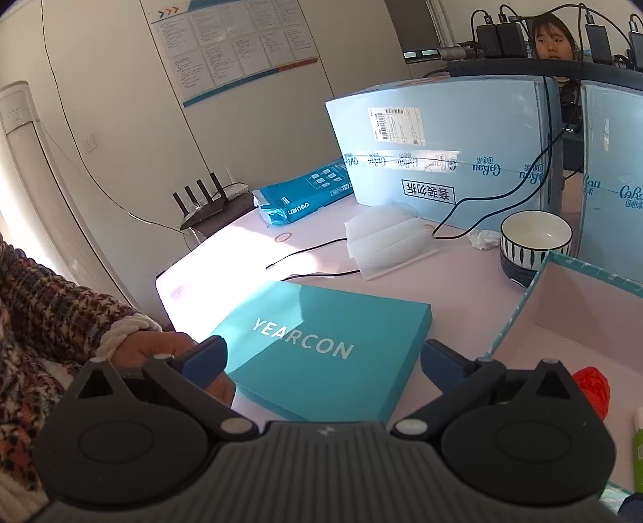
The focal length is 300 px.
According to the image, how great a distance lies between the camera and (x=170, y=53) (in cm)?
126.2

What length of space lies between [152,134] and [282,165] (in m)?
0.901

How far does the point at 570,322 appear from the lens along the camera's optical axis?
24.8cm

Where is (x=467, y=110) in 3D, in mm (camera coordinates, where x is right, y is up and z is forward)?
(210, 229, 358)

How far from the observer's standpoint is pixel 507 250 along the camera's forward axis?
33.6 cm

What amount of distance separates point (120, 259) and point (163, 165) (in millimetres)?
596

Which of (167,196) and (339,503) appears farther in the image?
(167,196)

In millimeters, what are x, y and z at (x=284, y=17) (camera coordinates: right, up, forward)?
(-289, 1809, 1589)

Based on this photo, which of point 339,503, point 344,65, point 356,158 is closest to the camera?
point 339,503

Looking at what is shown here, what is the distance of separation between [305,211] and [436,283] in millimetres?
434

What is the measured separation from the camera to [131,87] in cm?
120.0

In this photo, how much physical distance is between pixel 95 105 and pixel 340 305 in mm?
1742

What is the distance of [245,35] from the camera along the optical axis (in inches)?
58.71

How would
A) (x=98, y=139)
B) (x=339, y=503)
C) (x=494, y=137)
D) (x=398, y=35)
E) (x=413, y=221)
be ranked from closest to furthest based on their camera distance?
1. (x=339, y=503)
2. (x=494, y=137)
3. (x=413, y=221)
4. (x=98, y=139)
5. (x=398, y=35)

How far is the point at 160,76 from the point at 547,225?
1.902 metres

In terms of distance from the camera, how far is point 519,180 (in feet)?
1.165

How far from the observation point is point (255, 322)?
433mm

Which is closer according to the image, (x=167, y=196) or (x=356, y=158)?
(x=356, y=158)

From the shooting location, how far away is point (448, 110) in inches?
15.13

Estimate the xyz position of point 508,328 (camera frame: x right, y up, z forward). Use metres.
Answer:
(0.146, -0.048, 0.200)

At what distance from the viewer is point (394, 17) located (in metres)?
2.177

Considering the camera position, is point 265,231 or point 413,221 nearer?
point 413,221

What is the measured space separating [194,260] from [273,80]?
5.145ft
